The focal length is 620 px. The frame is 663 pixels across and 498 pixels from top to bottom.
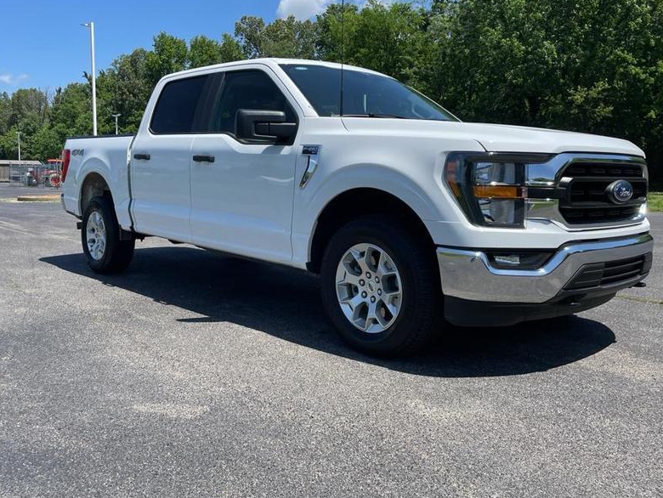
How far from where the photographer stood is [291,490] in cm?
246

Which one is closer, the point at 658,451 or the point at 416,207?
the point at 658,451

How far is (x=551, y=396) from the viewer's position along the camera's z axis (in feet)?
11.4

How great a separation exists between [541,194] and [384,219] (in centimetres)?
96

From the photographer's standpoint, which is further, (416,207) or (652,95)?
(652,95)

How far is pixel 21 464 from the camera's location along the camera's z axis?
104 inches

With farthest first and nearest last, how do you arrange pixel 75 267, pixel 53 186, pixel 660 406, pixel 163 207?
pixel 53 186 → pixel 75 267 → pixel 163 207 → pixel 660 406

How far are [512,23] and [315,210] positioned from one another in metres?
31.9

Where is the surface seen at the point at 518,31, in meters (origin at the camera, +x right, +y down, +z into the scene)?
(9.72, -11.28, 32.33)

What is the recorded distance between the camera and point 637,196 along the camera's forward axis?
4284mm

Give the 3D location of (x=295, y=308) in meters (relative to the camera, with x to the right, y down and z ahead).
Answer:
(-0.32, 0.52, 5.54)

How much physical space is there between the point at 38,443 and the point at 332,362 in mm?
1796

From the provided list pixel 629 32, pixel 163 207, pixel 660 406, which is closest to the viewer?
pixel 660 406

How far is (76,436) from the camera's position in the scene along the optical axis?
290 cm

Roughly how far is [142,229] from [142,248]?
3.29m

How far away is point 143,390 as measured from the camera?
349cm

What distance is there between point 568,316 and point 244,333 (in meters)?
2.65

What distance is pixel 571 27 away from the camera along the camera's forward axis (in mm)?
31657

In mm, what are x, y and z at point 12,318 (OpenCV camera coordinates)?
(-2619, 569, 5021)

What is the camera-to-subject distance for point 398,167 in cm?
382

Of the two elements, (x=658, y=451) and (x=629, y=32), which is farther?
(x=629, y=32)

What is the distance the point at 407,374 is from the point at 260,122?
2.07 metres

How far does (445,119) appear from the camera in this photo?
5.20 m
